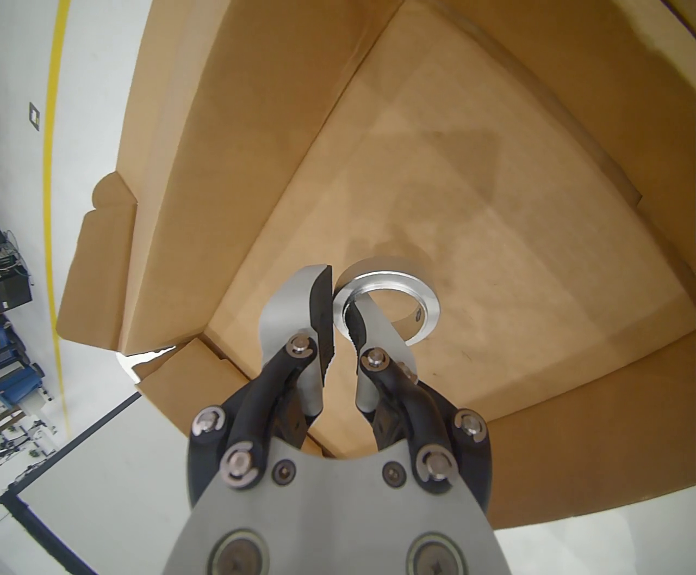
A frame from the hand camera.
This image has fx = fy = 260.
Seen from the camera, the pale grey metal plate at (337, 519) lies at a depth of 52 mm.
The surface at (314, 316) appears at a camera distance of 99 mm.
Along the camera's viewing axis, the surface at (515, 134) is 107 mm out.
The surface at (236, 66) has a depth from the camera of 91 mm.
The estimated depth of the surface at (330, 12) from the camera is 91 mm.
Of the surface at (82, 66) and the surface at (95, 469), the more remote from the camera is the surface at (82, 66).
As the crow flies, the pale grey metal plate at (337, 519) to the surface at (330, 12) is 158 mm.
As the crow flies, the surface at (314, 316) to the surface at (95, 469) is 678 mm.
